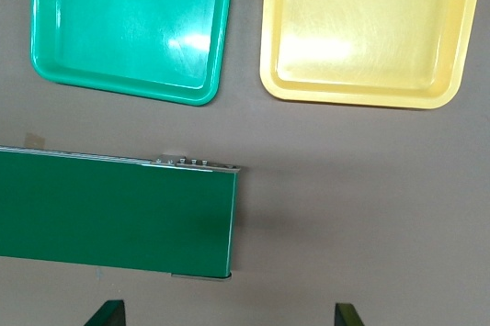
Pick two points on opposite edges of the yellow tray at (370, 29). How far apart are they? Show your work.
Physical span ≈ 26.6 cm
Edge pixels: (261, 34), (470, 34)
Span in pixels = 470 - 261 = 209 px
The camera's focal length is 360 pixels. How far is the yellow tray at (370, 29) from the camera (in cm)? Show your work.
Distance from the camera = focal length × physical span / span in pixels = 360 × 26.6 / 209 = 45.8 cm
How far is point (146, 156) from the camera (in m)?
0.52
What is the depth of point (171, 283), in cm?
57.3
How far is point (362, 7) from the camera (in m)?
0.47
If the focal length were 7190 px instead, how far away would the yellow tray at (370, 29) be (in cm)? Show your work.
Distance from the camera = focal length × physical span / span in pixels = 7190 × 26.6 / 209 = 915.1 cm
